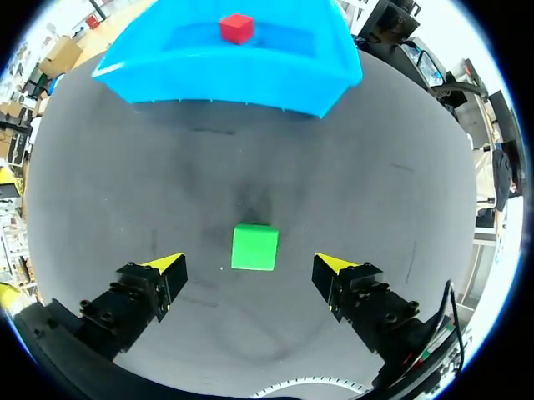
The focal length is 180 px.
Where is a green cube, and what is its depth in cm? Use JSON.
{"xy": [254, 241], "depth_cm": 11.2}
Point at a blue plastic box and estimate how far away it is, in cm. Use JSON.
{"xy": [299, 62], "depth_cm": 8.2}
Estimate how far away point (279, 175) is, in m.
0.143
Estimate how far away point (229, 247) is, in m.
0.140
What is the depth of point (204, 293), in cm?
13.6
